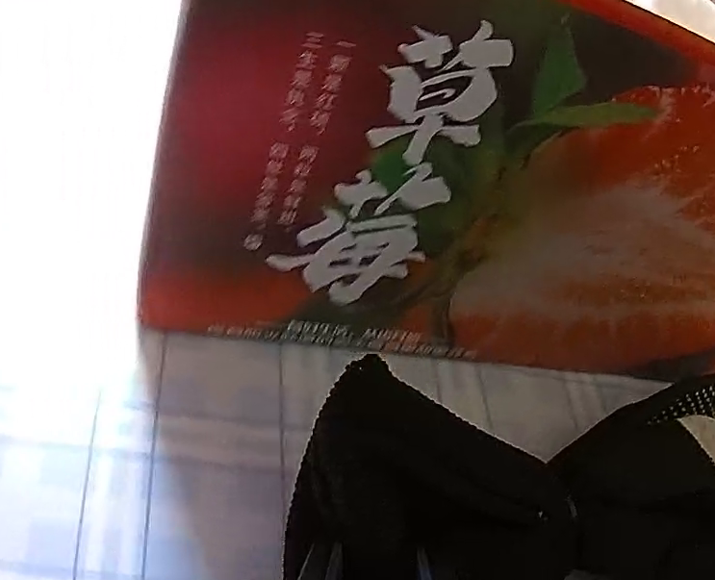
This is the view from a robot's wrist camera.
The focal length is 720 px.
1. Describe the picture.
A red box printed with a strawberry and Chinese writing sits on a pale checked surface, with a black fabric item in front of it.
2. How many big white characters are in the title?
Two characters.
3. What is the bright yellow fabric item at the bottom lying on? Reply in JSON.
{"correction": "the fabric item at the bottom is black, not yellow", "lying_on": "a pale checked surface"}
4. Guess how far the box at pixel column 532, row 201 is from the lens. Answer in centimetres. Reply in plain English.
I'd estimate 19.2 centimetres.
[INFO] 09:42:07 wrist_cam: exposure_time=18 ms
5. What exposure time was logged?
The logged exposure time was 18 ms.
6. i need the depth for the spot at pixel column 503, row 248
Answer in centimetres. Reply in plain English.
Maybe 20.4 centimetres.
